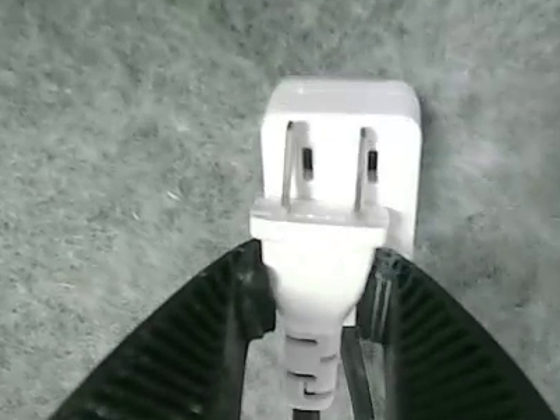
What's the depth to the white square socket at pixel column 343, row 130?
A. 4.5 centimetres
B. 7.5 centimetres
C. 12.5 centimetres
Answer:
C
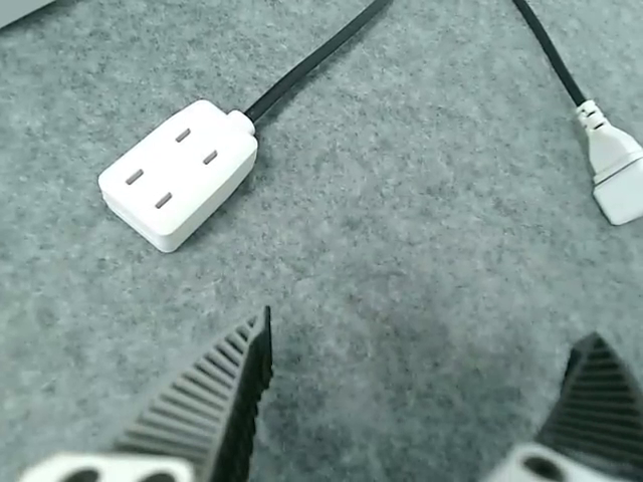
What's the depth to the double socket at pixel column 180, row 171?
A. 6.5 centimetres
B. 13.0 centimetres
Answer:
B
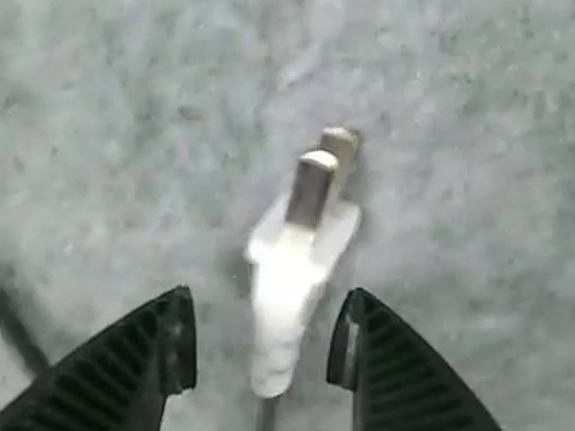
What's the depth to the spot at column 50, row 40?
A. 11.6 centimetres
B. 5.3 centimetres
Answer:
A
